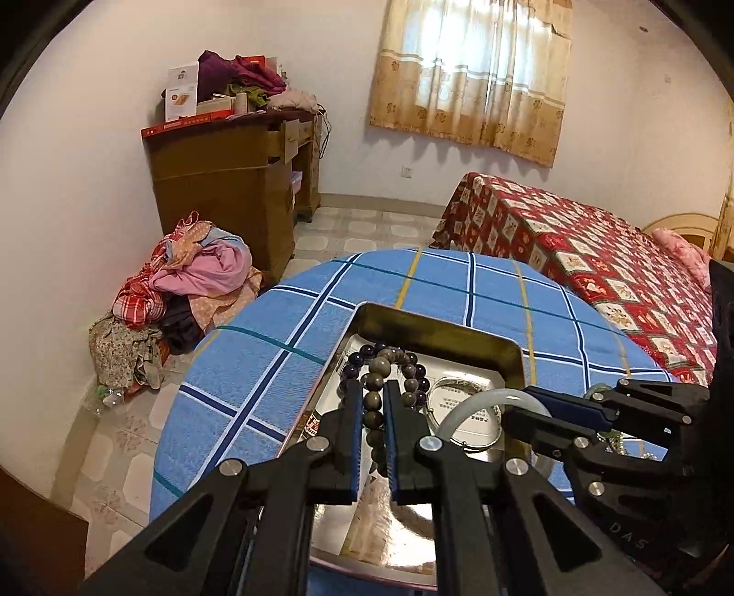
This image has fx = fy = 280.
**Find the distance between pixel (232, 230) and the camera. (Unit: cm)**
~104.8 centimetres

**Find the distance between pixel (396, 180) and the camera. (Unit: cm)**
~200.7 centimetres

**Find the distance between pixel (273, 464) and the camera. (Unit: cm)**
~7.2 centimetres

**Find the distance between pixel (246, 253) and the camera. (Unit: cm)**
~101.7 centimetres

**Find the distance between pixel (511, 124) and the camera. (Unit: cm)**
~152.5 centimetres

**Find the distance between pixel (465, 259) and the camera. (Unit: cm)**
~39.8 centimetres

